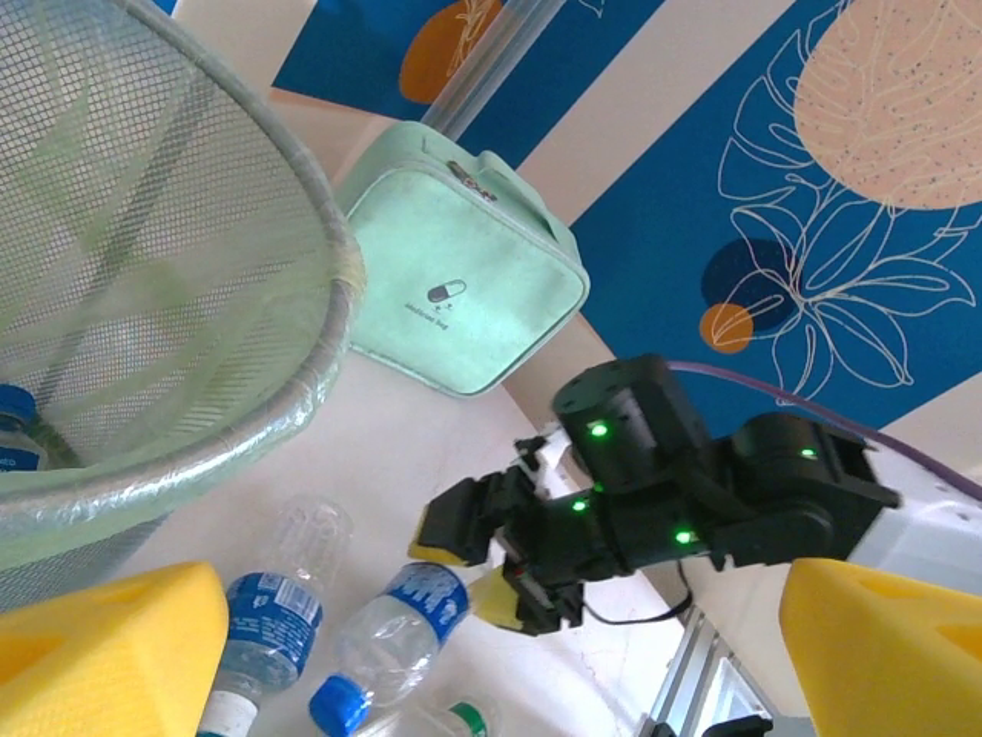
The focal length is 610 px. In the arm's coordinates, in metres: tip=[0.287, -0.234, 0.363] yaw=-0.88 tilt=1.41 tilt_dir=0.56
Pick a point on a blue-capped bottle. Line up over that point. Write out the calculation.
Blue-capped bottle: at (17, 432)
Spot straight below the gripper: below the image
Offset right in the image ≈ -0.124 m
Offset up in the image ≈ 0.209 m
Image right, in the arm's axes = (cos(yaw), sin(yaw)) = (cos(-0.88), sin(-0.88)) = (0.637, -0.771)
Image up, in the arm's axes = (-sin(yaw), cos(yaw)) = (0.771, 0.637)
Move = offset right * image right + offset up * image up = -0.124 * (0.637, -0.771) + 0.209 * (0.771, 0.637) = (0.082, 0.229) m
Goal = tip + move = (0.287, -0.234) + (0.082, 0.229) = (0.369, -0.005) m
Distance to move = sqrt(0.082^2 + 0.229^2) = 0.243 m
Lined up before the move (within 0.02 m)? 0.243 >= 0.02, so no
